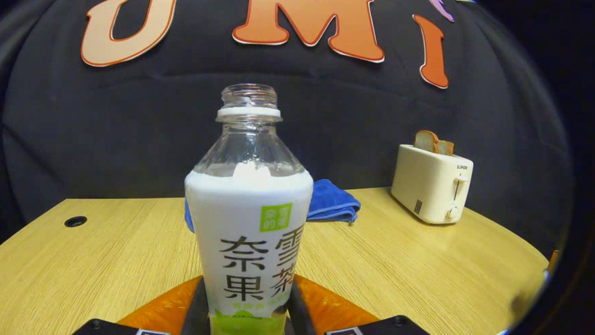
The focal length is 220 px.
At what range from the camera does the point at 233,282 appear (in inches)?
3.30

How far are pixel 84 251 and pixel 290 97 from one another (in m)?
0.542

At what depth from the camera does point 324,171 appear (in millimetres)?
578

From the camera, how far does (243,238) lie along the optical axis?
0.254ft

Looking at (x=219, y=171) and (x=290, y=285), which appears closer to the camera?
(x=219, y=171)

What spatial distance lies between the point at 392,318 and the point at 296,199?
78mm

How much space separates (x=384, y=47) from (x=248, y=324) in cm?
67.7

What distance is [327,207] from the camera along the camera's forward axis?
17.00 inches

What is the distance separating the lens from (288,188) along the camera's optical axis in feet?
0.262

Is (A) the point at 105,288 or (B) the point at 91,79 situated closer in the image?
(A) the point at 105,288

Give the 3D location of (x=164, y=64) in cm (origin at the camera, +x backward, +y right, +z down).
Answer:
(-36.3, -27.3, -27.4)

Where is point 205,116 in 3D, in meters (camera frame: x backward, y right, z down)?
(-0.440, -0.199, -0.133)

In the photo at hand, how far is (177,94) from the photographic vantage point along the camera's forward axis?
0.401 meters

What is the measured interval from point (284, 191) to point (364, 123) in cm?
53.0

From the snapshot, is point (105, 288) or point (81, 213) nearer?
point (105, 288)

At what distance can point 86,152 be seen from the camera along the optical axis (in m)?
0.363

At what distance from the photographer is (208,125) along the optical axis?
449mm
